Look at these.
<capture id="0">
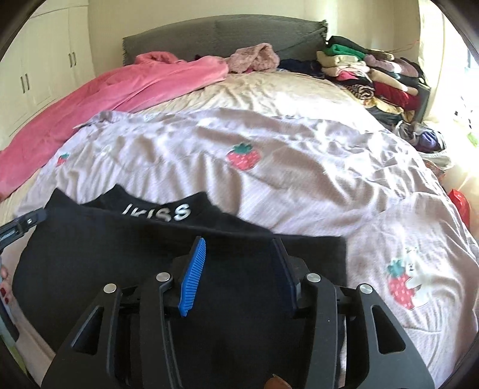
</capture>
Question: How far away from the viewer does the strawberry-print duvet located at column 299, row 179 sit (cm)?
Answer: 24.7

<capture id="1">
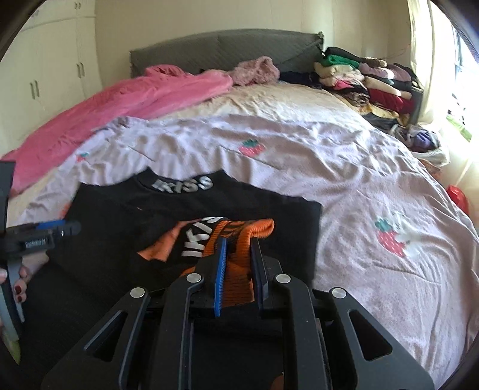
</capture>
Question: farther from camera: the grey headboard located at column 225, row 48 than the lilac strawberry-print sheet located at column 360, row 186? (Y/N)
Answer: Y

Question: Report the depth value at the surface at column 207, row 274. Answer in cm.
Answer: 7.7

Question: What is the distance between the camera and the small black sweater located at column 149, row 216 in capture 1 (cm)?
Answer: 22.6

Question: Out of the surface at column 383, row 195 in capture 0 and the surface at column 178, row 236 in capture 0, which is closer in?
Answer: surface at column 178, row 236 in capture 0

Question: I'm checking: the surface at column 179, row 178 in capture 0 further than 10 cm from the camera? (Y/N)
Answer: Y

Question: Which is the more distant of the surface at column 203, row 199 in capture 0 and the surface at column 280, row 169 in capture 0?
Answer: surface at column 280, row 169 in capture 0

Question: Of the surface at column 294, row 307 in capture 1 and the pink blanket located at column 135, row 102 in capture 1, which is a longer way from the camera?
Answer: pink blanket located at column 135, row 102 in capture 1

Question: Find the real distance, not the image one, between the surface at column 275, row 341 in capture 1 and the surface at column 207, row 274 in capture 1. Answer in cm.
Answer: 10.3

